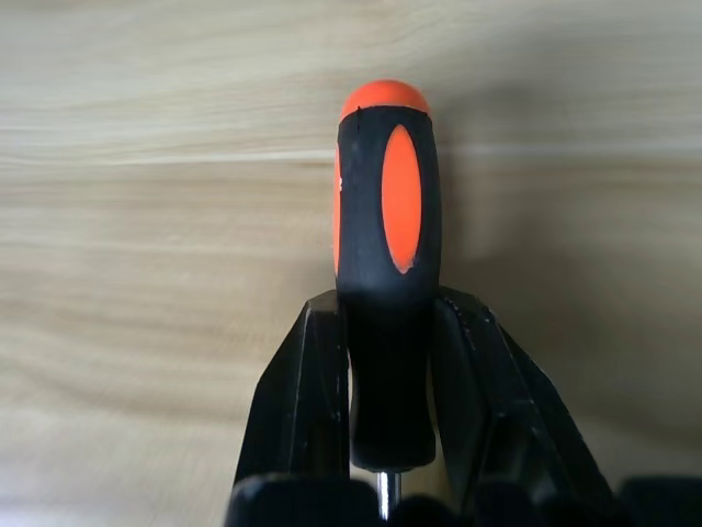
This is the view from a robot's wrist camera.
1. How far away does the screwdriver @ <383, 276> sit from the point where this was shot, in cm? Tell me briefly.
The z-distance from the camera to the screwdriver @ <383, 276> is 8.6 cm.
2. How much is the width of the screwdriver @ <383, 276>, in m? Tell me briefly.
Width-wise, the screwdriver @ <383, 276> comes in at 0.021 m.
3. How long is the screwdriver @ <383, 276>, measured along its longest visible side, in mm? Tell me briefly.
The longest measurement of the screwdriver @ <383, 276> is around 84 mm.
